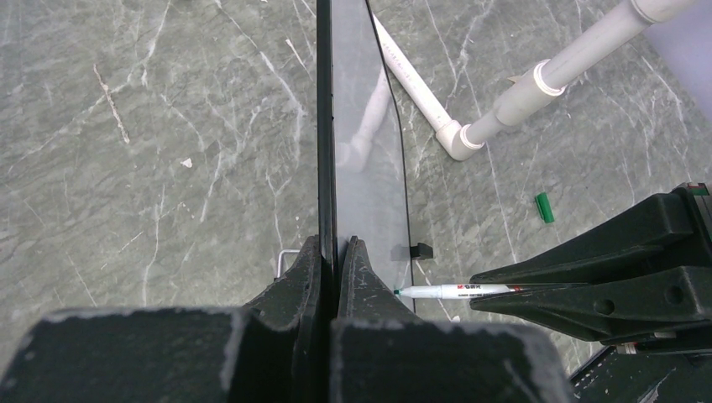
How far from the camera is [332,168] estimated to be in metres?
0.139

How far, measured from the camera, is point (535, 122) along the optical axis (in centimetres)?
52.8

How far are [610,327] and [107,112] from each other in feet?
1.618

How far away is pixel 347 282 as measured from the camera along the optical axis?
9.6 centimetres

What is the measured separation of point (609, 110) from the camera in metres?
0.569

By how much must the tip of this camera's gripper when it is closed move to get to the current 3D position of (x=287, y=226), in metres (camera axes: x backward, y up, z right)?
(-0.259, -0.008, -0.070)

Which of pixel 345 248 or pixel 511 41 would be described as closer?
pixel 345 248

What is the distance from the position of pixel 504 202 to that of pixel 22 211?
54.1 cm

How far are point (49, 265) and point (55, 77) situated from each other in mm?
208

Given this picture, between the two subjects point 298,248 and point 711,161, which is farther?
point 711,161

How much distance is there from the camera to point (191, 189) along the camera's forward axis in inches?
15.58

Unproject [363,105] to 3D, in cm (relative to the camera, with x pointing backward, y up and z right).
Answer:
(-19.8, 5.4, 0.5)

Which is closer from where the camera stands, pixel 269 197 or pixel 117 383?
pixel 117 383

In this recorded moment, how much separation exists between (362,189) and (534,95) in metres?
0.231

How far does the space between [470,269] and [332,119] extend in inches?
13.93

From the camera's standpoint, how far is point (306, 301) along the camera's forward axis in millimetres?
83

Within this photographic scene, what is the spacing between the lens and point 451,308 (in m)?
0.424

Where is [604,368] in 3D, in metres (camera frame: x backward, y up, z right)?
(-0.444, -0.205, 0.309)

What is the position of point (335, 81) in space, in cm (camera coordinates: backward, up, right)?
(-15.1, 5.1, -0.8)

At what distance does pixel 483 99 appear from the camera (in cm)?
51.8

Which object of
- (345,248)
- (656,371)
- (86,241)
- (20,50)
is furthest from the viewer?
(656,371)

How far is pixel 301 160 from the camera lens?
0.433 meters

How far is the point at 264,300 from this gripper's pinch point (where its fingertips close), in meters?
0.067

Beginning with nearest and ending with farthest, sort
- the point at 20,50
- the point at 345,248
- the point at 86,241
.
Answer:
the point at 345,248, the point at 86,241, the point at 20,50

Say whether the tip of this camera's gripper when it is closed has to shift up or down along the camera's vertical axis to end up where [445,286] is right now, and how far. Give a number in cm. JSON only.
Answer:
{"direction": "down", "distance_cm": 3.9}

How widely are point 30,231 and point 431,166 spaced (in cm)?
44.1

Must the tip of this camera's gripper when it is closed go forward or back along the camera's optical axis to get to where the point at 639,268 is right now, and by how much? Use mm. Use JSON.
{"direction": "forward", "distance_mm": 42}
